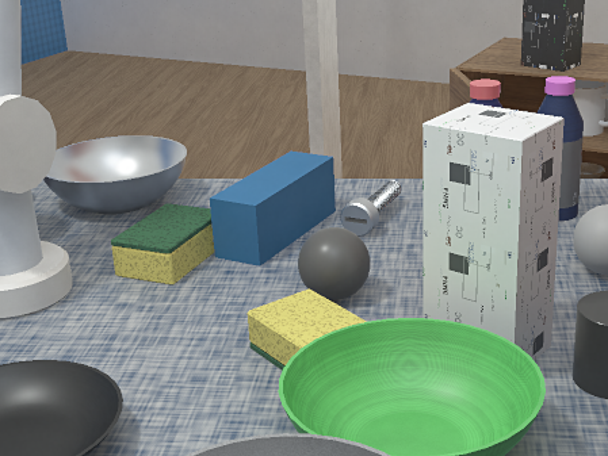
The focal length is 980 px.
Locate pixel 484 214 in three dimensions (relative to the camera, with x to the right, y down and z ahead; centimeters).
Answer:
(13.4, -1.0, 72.4)

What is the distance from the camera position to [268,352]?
2.626 ft

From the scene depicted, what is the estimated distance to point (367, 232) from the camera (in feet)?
3.375

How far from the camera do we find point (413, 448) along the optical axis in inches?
26.65

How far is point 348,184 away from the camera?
1.187m

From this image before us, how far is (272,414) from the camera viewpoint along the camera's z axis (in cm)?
73.3

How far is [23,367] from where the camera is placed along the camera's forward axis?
76.8 cm

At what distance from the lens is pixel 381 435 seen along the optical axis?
694 millimetres

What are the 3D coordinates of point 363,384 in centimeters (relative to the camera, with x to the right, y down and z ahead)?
(4.5, 11.8, 73.3)

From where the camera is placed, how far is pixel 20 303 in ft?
2.941

